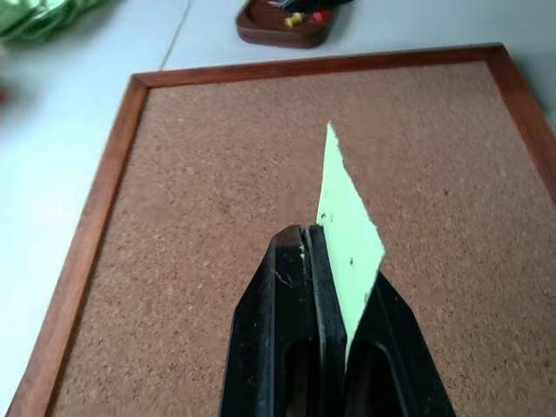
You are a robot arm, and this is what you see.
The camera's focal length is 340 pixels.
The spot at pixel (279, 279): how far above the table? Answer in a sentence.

Its height is 4.3 inches.

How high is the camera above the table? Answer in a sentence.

It's 6.8 inches up.

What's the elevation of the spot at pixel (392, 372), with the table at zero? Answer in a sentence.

It's 4.3 inches up.

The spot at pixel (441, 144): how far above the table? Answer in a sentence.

Its height is 0.0 inches.

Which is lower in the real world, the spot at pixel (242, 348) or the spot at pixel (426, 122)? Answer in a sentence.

The spot at pixel (426, 122) is lower.

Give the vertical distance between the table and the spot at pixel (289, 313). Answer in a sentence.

It's 4.4 inches up.

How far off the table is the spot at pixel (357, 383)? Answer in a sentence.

Its height is 4.1 inches.

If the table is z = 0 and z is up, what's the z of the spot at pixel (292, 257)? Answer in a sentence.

Its height is 4.2 inches.

